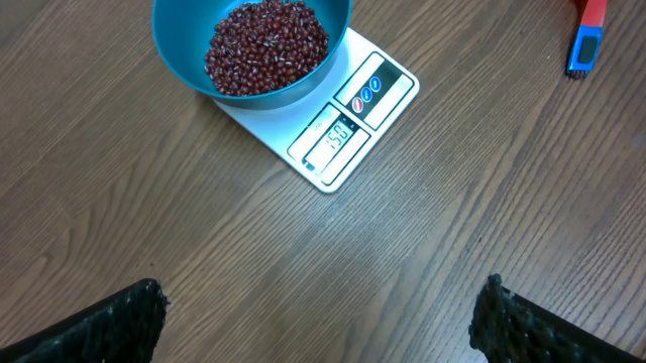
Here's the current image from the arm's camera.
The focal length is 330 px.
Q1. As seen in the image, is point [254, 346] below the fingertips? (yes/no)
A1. Yes

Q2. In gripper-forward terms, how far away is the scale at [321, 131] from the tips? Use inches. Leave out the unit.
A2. 9.6

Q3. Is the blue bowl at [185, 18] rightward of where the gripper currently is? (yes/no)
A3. No

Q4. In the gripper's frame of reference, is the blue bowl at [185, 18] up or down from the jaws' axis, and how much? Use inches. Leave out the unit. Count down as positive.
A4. -3.0

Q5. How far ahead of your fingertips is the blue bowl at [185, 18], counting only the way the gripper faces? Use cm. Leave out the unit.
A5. 26.4

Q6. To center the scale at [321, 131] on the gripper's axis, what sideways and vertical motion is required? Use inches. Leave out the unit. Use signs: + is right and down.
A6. (-0.1, 1.0)

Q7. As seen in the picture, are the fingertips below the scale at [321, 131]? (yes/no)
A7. Yes

